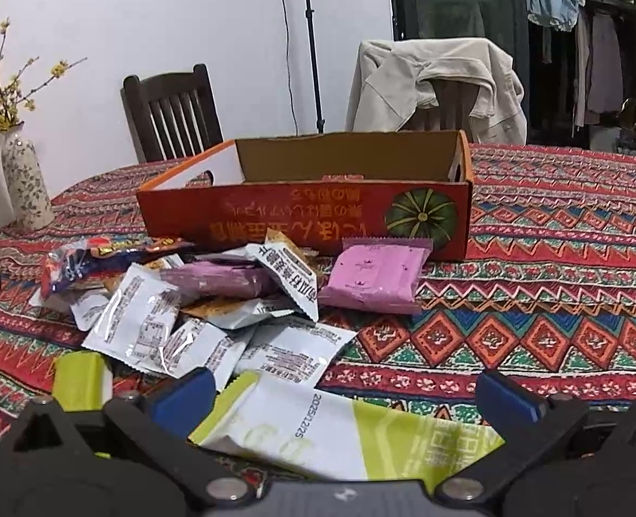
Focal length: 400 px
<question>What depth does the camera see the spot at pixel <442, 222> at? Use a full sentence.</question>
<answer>Along the camera's viewing axis, the spot at pixel <442, 222> is 30.6 centimeters out.</answer>
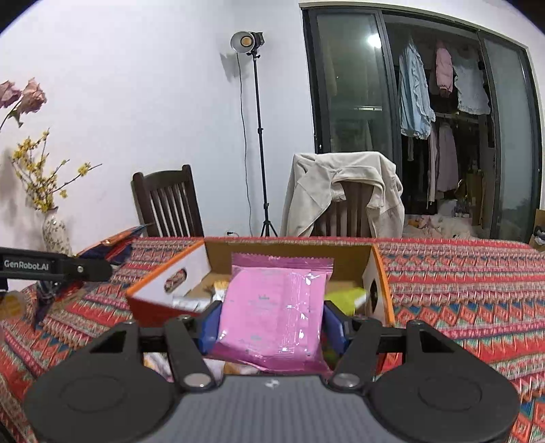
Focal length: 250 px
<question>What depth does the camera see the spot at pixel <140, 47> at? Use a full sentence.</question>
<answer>Along the camera's viewing axis, the spot at pixel <140, 47> is 73.7 centimeters out.</answer>
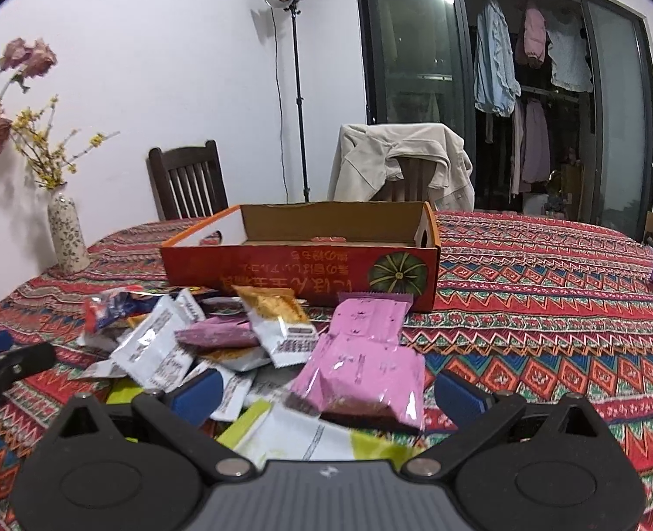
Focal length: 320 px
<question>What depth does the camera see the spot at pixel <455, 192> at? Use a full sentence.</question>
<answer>Along the camera's viewing axis, the spot at pixel <455, 192> is 116.4 centimeters out.</answer>
